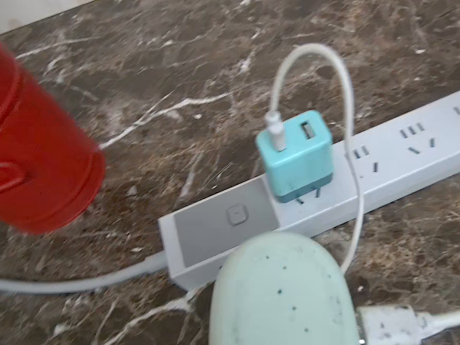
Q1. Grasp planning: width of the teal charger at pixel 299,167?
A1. 40 millimeters.

